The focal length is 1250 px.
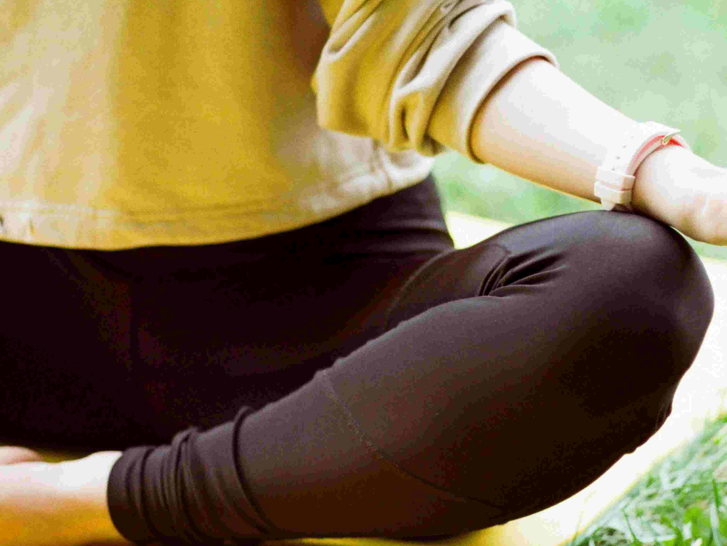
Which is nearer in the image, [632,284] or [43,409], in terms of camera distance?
[632,284]

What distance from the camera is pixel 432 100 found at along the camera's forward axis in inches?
42.5

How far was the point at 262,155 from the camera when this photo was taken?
3.86ft

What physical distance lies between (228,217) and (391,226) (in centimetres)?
18

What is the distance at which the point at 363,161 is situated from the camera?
1237 mm

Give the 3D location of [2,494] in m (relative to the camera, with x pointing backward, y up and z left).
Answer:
(-1.17, -0.20, 0.33)

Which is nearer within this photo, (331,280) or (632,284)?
(632,284)

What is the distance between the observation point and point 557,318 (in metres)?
1.02

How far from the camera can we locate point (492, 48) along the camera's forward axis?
1.08 m

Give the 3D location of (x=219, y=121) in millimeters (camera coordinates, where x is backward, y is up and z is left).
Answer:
(-1170, 140, 133)

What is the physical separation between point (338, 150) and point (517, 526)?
1.41 ft

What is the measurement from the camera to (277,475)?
3.66ft

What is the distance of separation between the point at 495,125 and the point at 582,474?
314mm

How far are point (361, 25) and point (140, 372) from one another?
441mm

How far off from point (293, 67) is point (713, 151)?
170cm

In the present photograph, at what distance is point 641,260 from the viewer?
3.40 feet

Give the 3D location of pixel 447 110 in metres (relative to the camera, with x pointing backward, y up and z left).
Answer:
(-1.09, 0.14, -0.07)

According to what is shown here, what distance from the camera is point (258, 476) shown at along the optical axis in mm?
1124

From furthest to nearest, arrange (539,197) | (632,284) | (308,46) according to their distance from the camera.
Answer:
(539,197)
(308,46)
(632,284)

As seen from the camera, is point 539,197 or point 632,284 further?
point 539,197

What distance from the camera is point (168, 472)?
3.84ft

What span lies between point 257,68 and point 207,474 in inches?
14.8

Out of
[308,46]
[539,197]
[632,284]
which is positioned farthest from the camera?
[539,197]
